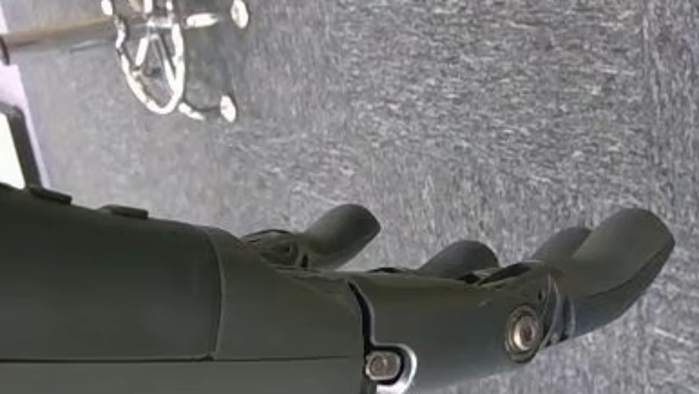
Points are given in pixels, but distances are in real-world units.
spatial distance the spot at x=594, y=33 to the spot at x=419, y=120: 31.6 cm.
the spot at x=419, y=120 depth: 100.5 cm.
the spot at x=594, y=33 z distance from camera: 73.2 cm.
